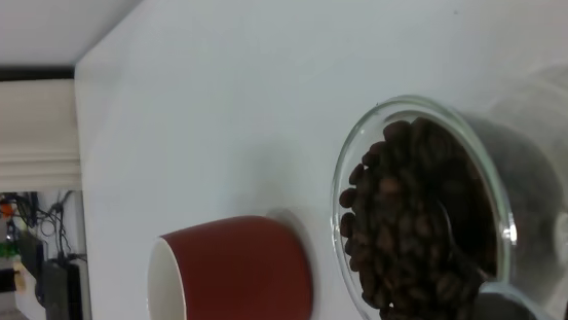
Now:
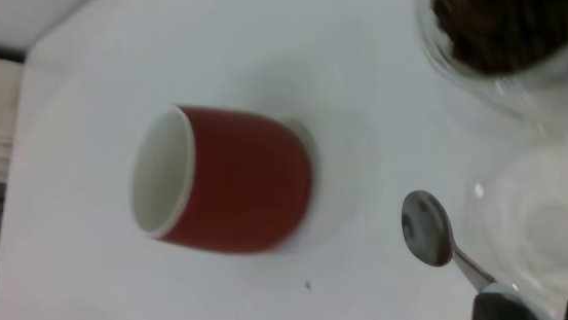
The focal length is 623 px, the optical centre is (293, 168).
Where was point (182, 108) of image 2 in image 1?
[167, 240]
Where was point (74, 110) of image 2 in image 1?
[119, 140]
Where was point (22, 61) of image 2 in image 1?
[72, 76]
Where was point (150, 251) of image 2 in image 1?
hidden
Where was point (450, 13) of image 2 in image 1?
[355, 244]
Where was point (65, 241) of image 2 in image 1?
[133, 266]
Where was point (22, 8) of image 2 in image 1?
[55, 41]
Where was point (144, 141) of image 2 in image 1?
[147, 257]
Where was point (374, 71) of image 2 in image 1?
hidden
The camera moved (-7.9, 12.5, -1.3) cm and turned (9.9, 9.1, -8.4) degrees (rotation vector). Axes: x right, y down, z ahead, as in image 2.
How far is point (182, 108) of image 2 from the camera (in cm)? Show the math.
In image 1: (167, 240)
Lens distortion: small
With the camera's turn undone = (167, 240) rotated by (-9.9, -9.1, 8.4) degrees = (35, 330)
Parallax in y = 330 - 108 = 222 px
Pixels from centre = 330 - 168 = 162 px
Depth = (focal length × move down - pixels from centre × move ahead) / parallax = (623 × 12.5 - 162 × (-1.3)) / 222 = (7787.5 - (-210.6)) / 222 = 7998.1 / 222 = 36.0 cm
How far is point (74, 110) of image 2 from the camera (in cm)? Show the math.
In image 1: (119, 140)
Lens distortion: small
With the camera's turn undone = (119, 140) rotated by (-9.9, -9.1, 8.4) degrees = (4, 215)
Parallax in y = 215 - 110 = 105 px
Pixels from centre = 215 - 168 = 47 px
Depth = (focal length × move down - pixels from centre × move ahead) / parallax = (623 × 12.5 - 47 × (-1.3)) / 105 = (7787.5 - (-61.1)) / 105 = 7848.6 / 105 = 74.7 cm
